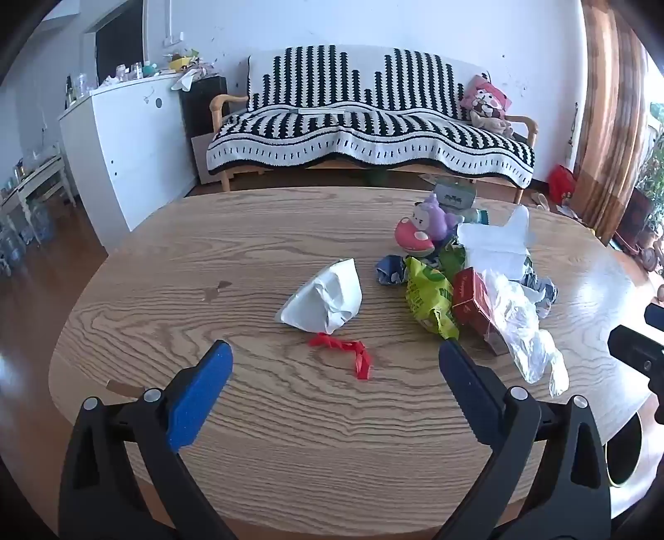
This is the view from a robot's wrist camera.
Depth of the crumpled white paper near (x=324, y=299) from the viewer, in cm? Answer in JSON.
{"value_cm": 22.5}
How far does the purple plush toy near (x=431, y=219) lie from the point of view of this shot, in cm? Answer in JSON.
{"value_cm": 26.0}
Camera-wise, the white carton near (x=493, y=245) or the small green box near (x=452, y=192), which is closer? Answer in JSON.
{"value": "white carton"}
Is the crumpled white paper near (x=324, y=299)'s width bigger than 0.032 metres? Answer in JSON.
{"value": true}
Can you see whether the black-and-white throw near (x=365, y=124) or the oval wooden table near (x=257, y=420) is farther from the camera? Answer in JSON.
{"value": "black-and-white throw"}
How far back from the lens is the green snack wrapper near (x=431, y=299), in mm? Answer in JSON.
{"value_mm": 212}
